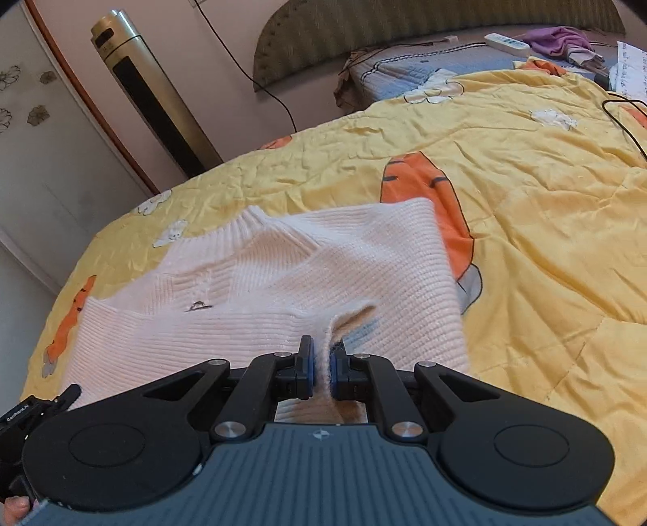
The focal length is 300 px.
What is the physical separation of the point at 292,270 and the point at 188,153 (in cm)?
74.9

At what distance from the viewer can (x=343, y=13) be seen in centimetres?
82.1

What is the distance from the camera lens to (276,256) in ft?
0.919

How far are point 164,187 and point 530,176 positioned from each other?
157.6 cm

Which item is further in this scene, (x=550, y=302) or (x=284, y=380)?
(x=550, y=302)

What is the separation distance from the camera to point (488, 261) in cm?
18.6

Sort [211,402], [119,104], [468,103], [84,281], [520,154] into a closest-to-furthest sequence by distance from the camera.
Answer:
[211,402]
[520,154]
[468,103]
[84,281]
[119,104]

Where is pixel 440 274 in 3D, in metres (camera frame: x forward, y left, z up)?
(0.177, -0.075, -0.002)

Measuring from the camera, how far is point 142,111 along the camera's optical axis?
2.193ft

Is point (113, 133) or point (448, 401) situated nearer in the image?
point (448, 401)

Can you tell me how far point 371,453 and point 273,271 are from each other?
230mm

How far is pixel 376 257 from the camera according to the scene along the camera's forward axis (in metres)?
0.205

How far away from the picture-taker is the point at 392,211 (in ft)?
0.739

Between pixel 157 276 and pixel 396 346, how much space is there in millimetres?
292

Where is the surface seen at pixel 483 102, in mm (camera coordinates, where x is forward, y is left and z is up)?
(345, -241, 247)

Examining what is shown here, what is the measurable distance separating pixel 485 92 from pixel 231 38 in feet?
3.346

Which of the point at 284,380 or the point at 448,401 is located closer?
the point at 448,401

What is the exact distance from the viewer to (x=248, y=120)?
1.159 meters

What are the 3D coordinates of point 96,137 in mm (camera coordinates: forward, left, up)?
(1027, 1049, 629)

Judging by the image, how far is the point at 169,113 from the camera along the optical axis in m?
0.697

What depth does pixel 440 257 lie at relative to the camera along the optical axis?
0.608 ft

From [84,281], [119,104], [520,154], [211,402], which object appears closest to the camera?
[211,402]

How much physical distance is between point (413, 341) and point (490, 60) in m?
0.754
